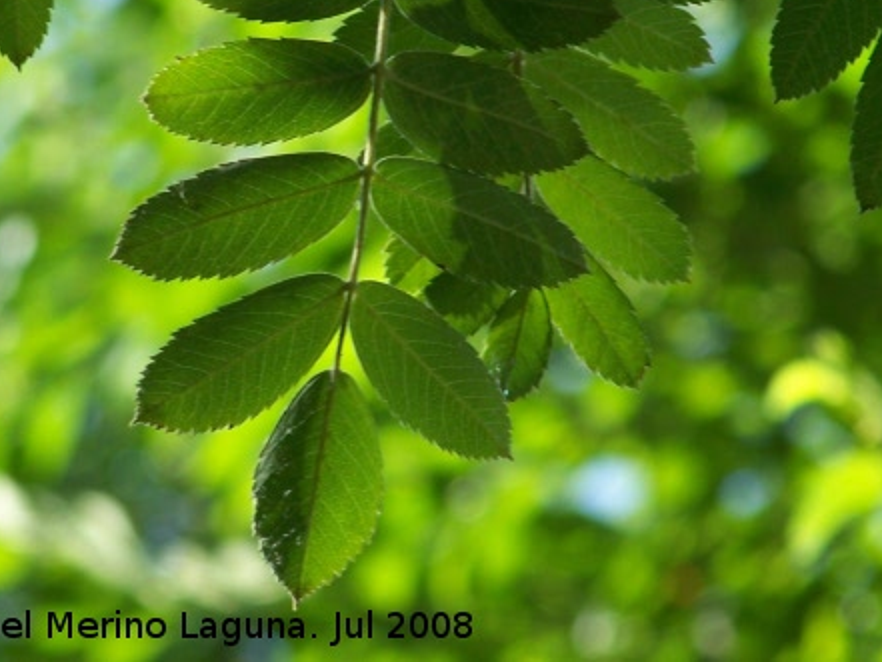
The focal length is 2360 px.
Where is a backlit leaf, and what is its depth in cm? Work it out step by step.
Position in the image: (239, 217)
Opposite edges: (113, 257), (361, 175)
Apparent size = √((361 - 113)² + (257 - 175)²) = 261 px
Physical size ≈ 4.8 cm
Depth = focal length · physical size / apparent size = 2360 · 4.8 / 261 = 43.4 cm
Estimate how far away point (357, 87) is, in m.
0.441
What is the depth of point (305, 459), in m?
0.434
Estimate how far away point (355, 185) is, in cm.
44.6
